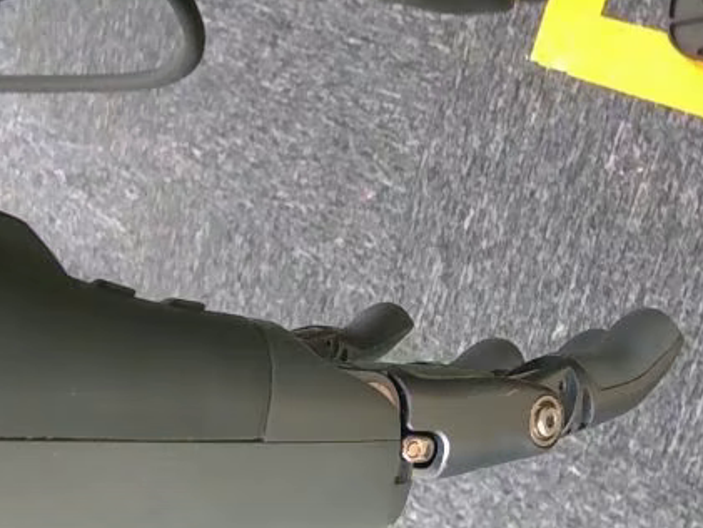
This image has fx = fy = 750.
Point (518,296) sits 457mm from the camera.
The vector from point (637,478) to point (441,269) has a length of 177mm.
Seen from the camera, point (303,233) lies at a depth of 567mm.
